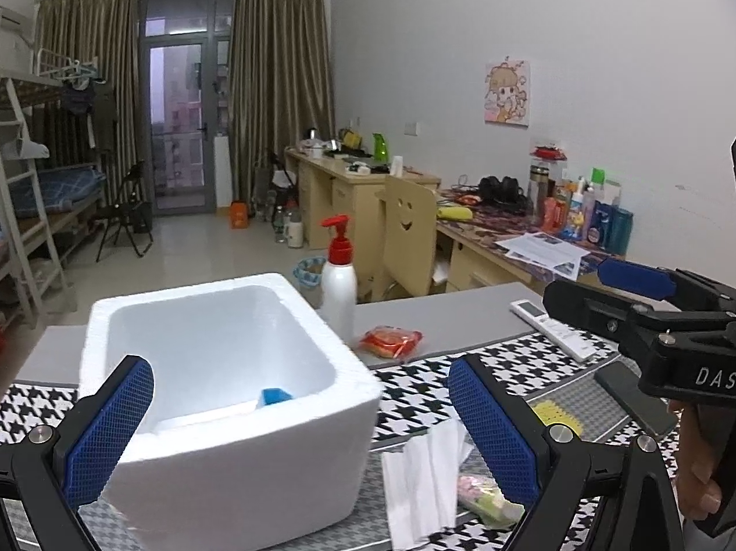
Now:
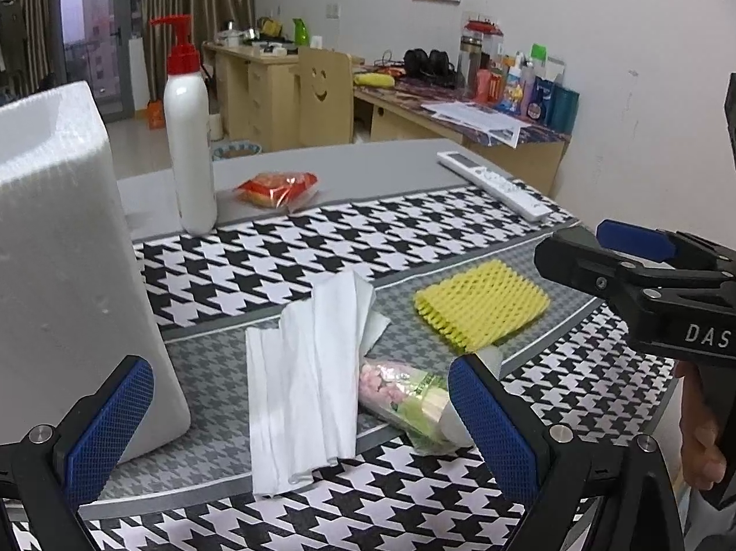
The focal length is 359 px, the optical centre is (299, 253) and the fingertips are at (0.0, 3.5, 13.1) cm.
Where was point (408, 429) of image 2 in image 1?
[482, 513]
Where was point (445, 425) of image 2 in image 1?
[505, 510]
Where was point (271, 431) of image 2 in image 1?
[402, 515]
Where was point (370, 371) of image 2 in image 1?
[464, 480]
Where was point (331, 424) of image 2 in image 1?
[443, 510]
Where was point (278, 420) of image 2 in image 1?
[406, 509]
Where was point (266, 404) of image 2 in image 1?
[398, 500]
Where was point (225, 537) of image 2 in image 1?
out of view
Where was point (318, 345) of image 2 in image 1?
[434, 464]
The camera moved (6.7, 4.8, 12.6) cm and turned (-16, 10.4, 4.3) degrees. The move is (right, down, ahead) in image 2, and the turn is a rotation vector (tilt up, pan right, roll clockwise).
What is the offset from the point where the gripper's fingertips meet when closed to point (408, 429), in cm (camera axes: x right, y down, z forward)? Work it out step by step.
Same point in image 1: (482, 513)
Lens distortion: too large to triangulate
Estimated depth ≈ 16.9 cm
Right of the camera ≈ 5.8 cm
Down from the camera ≈ 9.4 cm
Offset = (right, down, depth) - fingertips = (5.8, 9.4, 16.9) - (0.0, 3.5, 13.1) = (5.8, 5.9, 3.8) cm
Is that point where the fingertips would close? no
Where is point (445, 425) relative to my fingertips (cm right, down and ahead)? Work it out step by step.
Same point in image 1: (505, 510)
Lens distortion: too large to triangulate
Estimated depth ≈ 14.1 cm
Right of the camera ≈ 6.7 cm
Down from the camera ≈ 7.9 cm
Offset = (right, down, depth) - fingertips = (6.7, 7.9, 14.1) - (0.0, 3.5, 13.1) = (6.7, 4.4, 1.0) cm
Is that point where the fingertips would close? no
